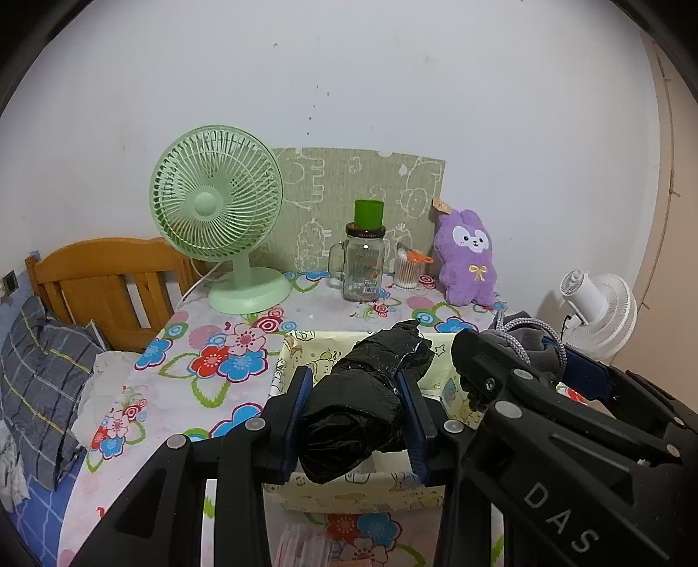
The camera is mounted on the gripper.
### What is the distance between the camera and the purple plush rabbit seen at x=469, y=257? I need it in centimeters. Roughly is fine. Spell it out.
fifty centimetres

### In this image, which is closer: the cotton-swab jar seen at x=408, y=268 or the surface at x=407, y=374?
the surface at x=407, y=374

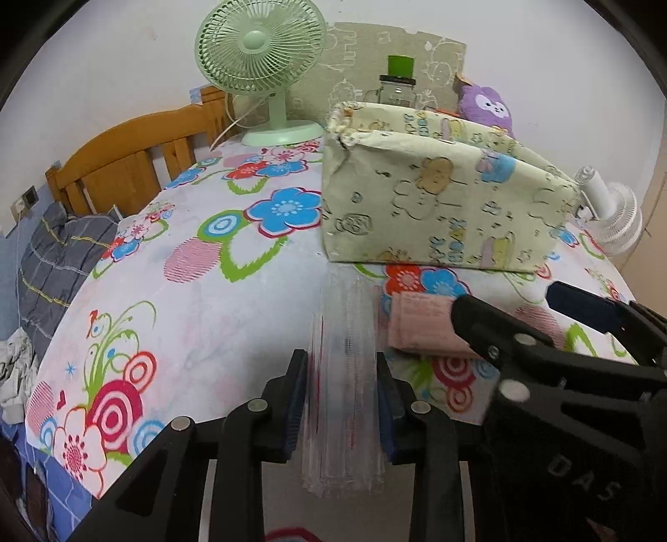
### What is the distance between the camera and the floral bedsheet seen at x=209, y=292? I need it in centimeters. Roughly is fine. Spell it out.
seventeen centimetres

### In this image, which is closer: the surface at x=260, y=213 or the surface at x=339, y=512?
the surface at x=339, y=512

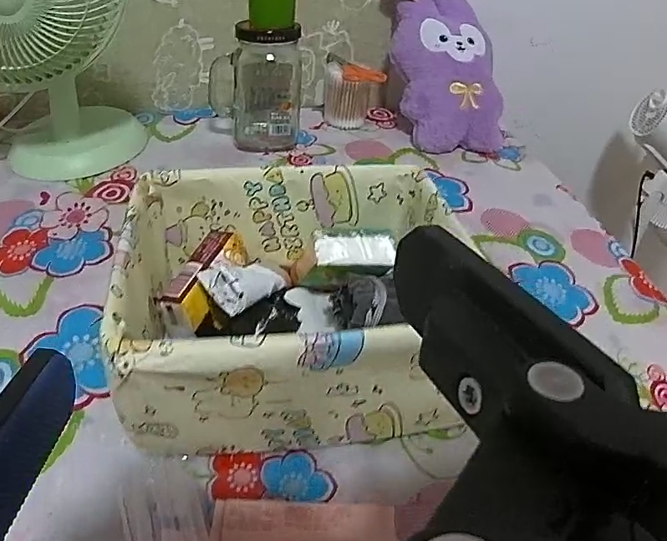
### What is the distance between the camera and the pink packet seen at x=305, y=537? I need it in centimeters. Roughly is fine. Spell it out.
twenty-three centimetres

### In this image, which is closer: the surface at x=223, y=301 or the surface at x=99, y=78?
the surface at x=223, y=301

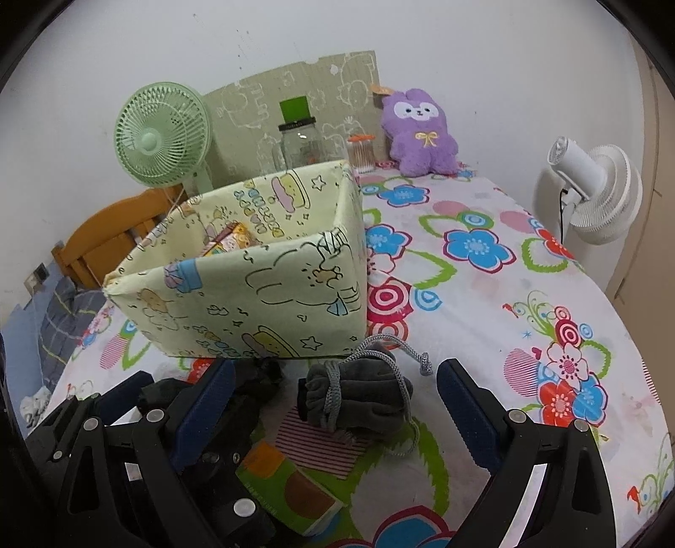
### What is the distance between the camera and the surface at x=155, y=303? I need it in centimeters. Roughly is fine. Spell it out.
fifteen centimetres

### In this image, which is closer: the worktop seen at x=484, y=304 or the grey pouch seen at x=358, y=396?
the grey pouch

